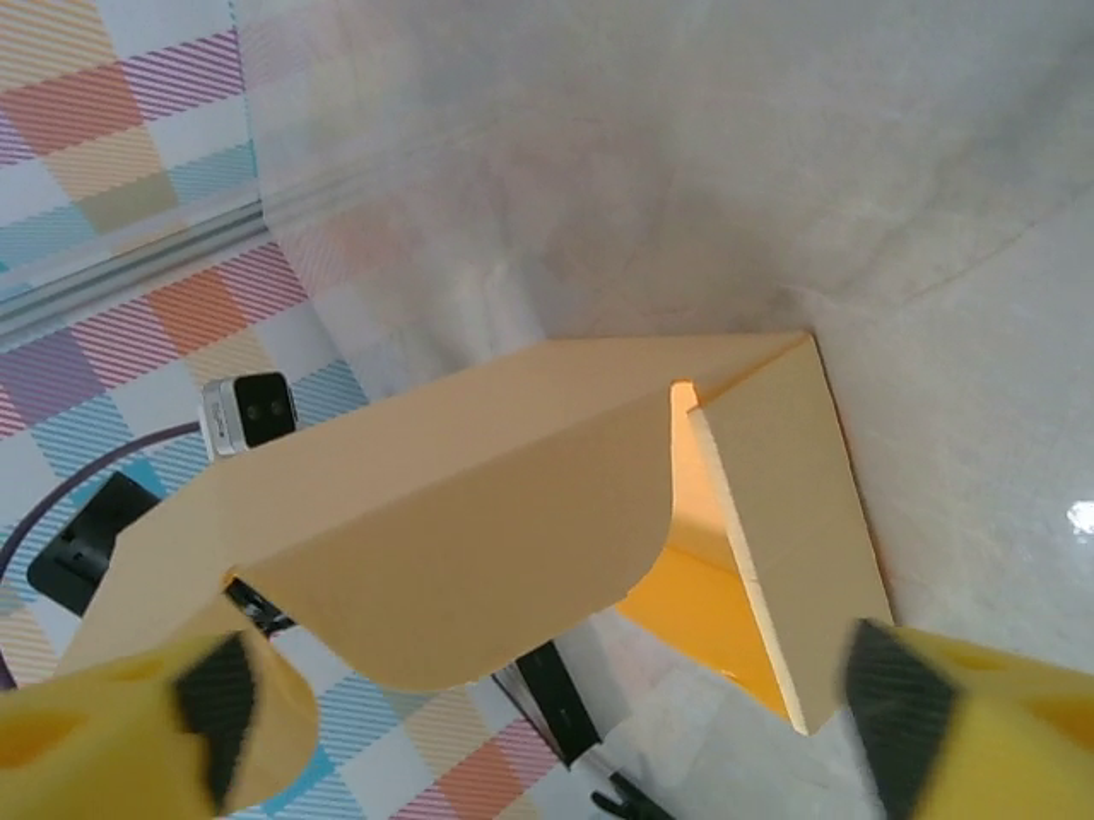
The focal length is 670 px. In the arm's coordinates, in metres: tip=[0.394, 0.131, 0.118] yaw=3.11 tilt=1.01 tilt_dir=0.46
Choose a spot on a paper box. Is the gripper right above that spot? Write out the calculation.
Paper box: at (511, 513)
Going straight down, the gripper lands at: (986, 346)
Gap right in the image ≈ -0.038 m
Gap up in the image ≈ -0.027 m
Image right, in the arm's axes = (cos(yaw), sin(yaw)) = (cos(3.11), sin(3.11)) = (-1.000, 0.032)
Image up, in the arm's axes = (-sin(yaw), cos(yaw)) = (-0.032, -1.000)
Move = gap right * image right + gap up * image up = -0.038 * (-1.000, 0.032) + (-0.027) * (-0.032, -1.000) = (0.039, 0.026) m
Goal = tip + move = (0.394, 0.131) + (0.039, 0.026) = (0.433, 0.157) m
Length of the move = sqrt(0.039^2 + 0.026^2) = 0.047 m
Lined up (within 0.02 m)? 0.047 >= 0.02, so no
